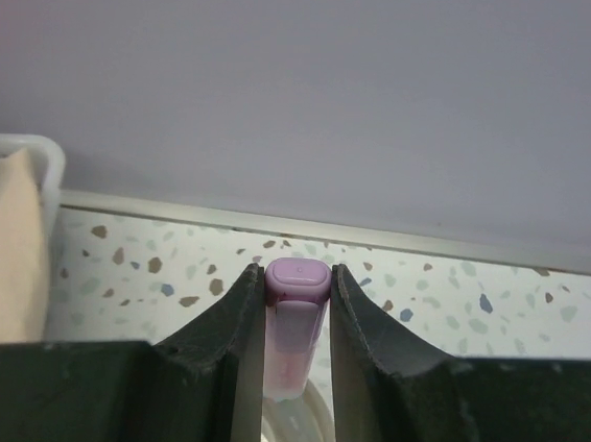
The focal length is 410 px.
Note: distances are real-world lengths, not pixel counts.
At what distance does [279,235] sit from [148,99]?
0.639ft

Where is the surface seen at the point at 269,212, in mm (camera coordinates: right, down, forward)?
(-30, -10, 491)

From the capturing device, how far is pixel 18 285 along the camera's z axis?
0.947 feet

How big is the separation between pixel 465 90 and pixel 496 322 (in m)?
0.24

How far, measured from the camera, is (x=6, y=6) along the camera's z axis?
0.30 metres

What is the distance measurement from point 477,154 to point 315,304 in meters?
0.31

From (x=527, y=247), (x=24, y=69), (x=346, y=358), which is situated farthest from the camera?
(x=527, y=247)

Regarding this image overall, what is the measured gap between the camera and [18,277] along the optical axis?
0.29 m

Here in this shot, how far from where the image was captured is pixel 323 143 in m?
0.39

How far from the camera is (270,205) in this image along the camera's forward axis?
0.48 m

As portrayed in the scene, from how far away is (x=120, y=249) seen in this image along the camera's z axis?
44.3 cm

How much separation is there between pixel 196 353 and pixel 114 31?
1.026 feet

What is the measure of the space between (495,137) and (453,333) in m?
0.20

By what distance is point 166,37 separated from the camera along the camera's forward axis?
12.18 inches

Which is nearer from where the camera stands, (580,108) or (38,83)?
(580,108)

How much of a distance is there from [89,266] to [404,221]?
35.2 cm

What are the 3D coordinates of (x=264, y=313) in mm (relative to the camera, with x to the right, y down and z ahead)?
(-9, 28, 124)

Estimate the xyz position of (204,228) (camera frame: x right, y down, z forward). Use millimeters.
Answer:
(-103, 9, 464)

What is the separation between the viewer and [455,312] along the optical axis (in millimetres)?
426

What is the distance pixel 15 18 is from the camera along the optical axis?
1.021 ft

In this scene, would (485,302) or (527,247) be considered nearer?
(485,302)

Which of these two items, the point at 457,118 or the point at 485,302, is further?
the point at 485,302

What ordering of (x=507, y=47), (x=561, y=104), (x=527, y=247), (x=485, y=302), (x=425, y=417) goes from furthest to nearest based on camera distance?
(x=527, y=247) → (x=485, y=302) → (x=561, y=104) → (x=507, y=47) → (x=425, y=417)
